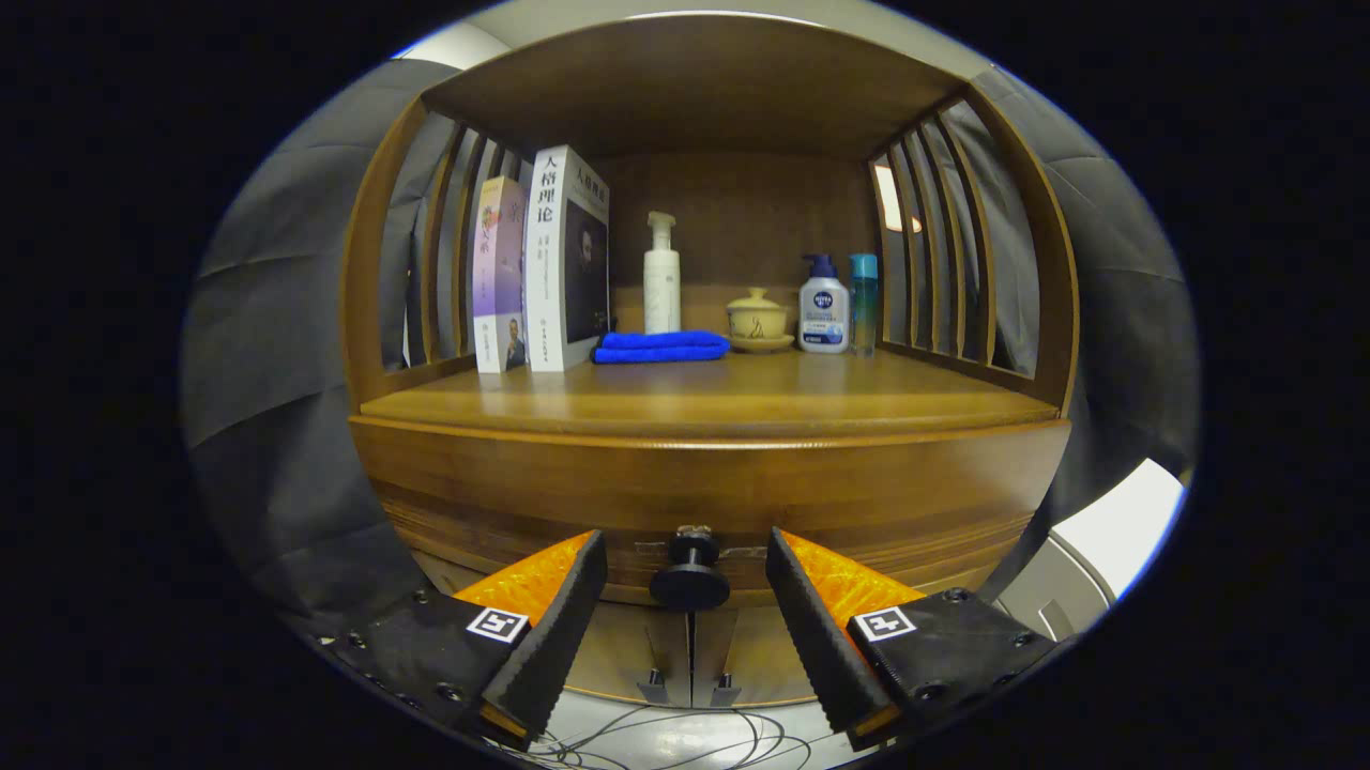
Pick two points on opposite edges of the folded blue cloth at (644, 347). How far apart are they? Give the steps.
True size: about 13.5 cm
Edge pixels: (594, 349), (729, 345)
Size in the image = sqrt((729 - 594)^2 + (349 - 345)^2) = 135 px
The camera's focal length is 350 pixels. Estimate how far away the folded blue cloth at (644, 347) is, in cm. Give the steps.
Distance = focal length * true size / size in the image = 350 * 13.5 / 135 = 35.0 cm
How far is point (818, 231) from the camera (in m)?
0.446
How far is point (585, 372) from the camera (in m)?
0.298
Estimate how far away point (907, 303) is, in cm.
38.0
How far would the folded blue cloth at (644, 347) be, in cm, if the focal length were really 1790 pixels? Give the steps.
Distance = focal length * true size / size in the image = 1790 * 13.5 / 135 = 179.0 cm
